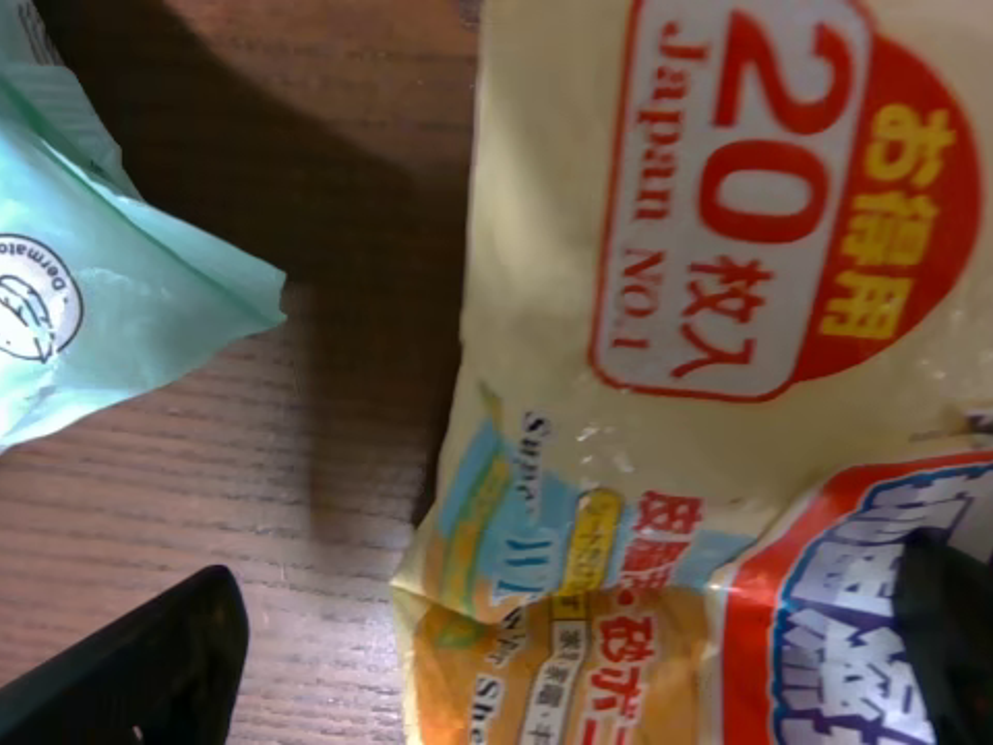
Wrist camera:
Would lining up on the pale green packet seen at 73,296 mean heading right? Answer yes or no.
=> no
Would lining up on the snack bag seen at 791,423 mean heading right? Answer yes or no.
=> yes
